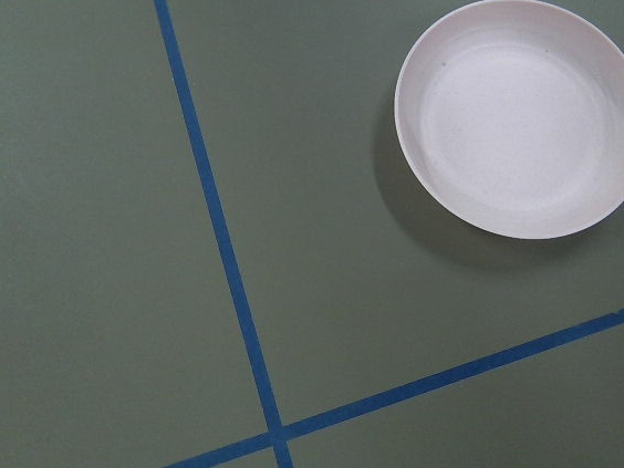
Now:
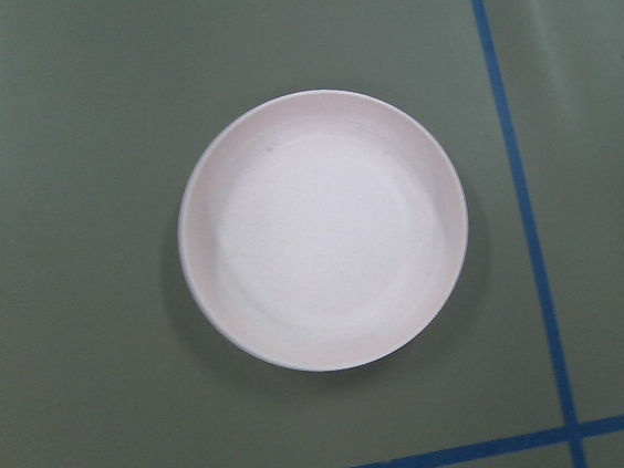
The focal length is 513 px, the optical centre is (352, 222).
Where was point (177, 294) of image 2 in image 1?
[396, 202]
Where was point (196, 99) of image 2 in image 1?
[365, 33]
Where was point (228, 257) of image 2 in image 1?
[434, 162]
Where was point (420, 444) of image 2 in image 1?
out of view
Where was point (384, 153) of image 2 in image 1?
[545, 50]
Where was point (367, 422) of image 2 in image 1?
[589, 282]
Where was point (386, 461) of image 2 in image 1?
[614, 313]
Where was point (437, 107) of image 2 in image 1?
[579, 4]
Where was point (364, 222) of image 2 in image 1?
[543, 113]
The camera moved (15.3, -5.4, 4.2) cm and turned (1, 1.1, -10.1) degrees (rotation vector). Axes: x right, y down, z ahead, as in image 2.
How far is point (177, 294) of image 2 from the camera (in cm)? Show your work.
Match in image 1: (396, 202)
Lens distortion: small
Corrected for the turn = (396, 202) rotated by (-1, -1.1, 10.1) degrees = (388, 218)
Disparity in x = 388 - 177 = 211 px
Pixels from centre = 388 - 352 = 36 px
Depth = (focal length * move right - pixels from centre * move ahead) / disparity = (513 * 15.3 - 36 * 4.2) / 211 = (7848.9 - 151.2) / 211 = 7697.7 / 211 = 36.5 cm
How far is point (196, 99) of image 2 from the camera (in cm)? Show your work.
Match in image 1: (365, 33)
Lens distortion: small
Corrected for the turn = (365, 33) rotated by (-1, -1.1, 10.1) degrees = (387, 48)
Disparity in x = 387 - 196 = 191 px
Pixels from centre = 387 - 352 = 35 px
Depth = (focal length * move right - pixels from centre * move ahead) / disparity = (513 * 15.3 - 35 * 4.2) / 191 = (7848.9 - 147) / 191 = 7701.9 / 191 = 40.3 cm
